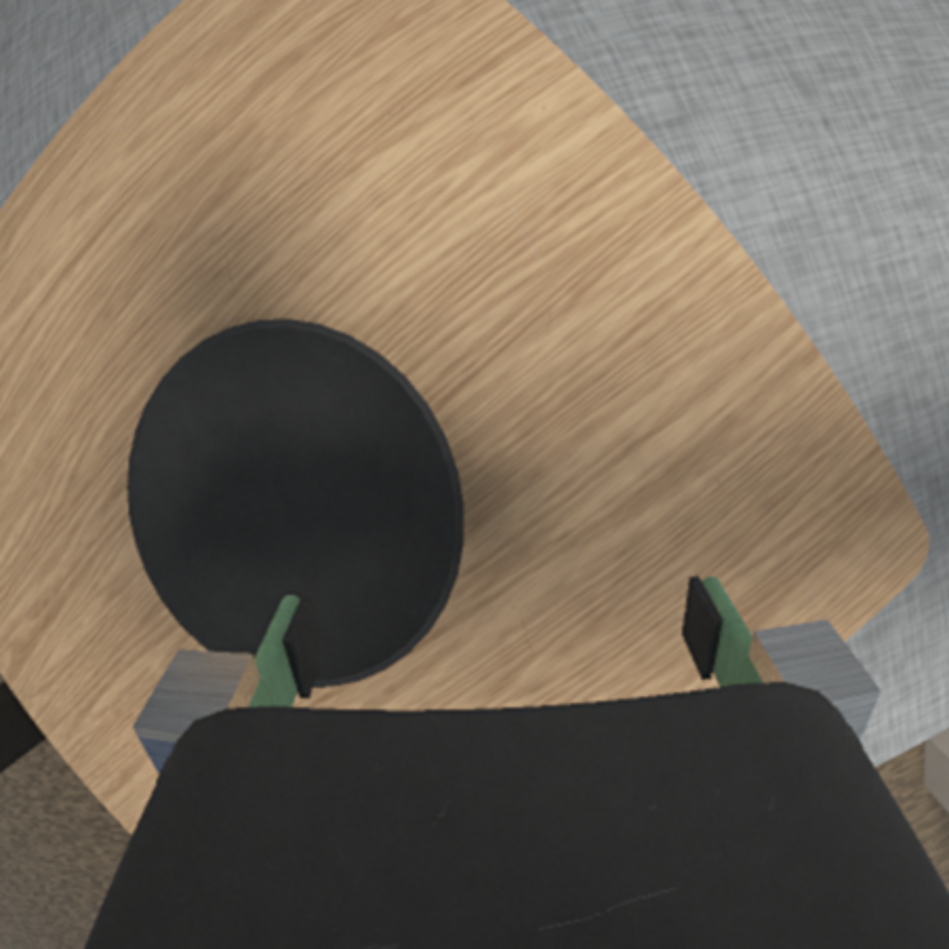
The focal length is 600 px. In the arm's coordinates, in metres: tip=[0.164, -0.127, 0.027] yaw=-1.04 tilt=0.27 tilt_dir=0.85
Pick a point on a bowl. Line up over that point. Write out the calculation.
Bowl: pixel (295, 495)
Spot straight below the gripper: (521, 509)
Gap right in the picture ≈ -0.089 m
Gap up in the picture ≈ 0.008 m
Picture right, in the arm's axes = (cos(yaw), sin(yaw)) = (cos(-1.04), sin(-1.04)) = (0.506, -0.862)
Picture up, in the arm's axes = (-sin(yaw), cos(yaw)) = (0.862, 0.506)
Move = gap right · picture right + gap up · picture up = -0.089 · (0.506, -0.862) + 0.008 · (0.862, 0.506) = (-0.038, 0.081) m
Goal = tip + move = (0.164, -0.127) + (-0.038, 0.081) = (0.126, -0.046) m
Length of the move = √((-0.038)² + 0.081²) = 0.089 m
Already lined up (within 0.02 m)? 0.089 ≥ 0.02, so no
